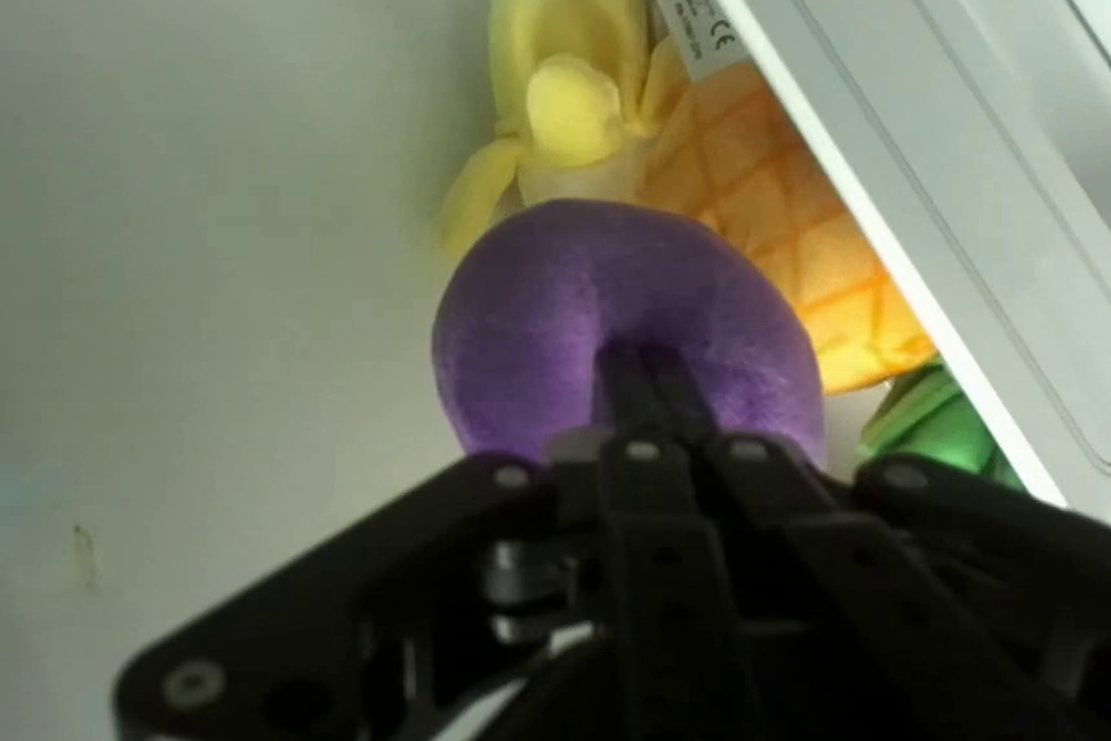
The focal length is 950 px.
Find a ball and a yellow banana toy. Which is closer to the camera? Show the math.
Ball: pixel (520, 326), depth ≈ 17.2 cm
Yellow banana toy: pixel (568, 17), depth ≈ 31.2 cm
Comparison: 17.2 < 31.2
Closer: ball
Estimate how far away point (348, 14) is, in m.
0.37
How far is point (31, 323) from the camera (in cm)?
28.4
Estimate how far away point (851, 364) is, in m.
0.25
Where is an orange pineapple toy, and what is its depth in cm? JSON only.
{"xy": [779, 198], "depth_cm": 24.5}
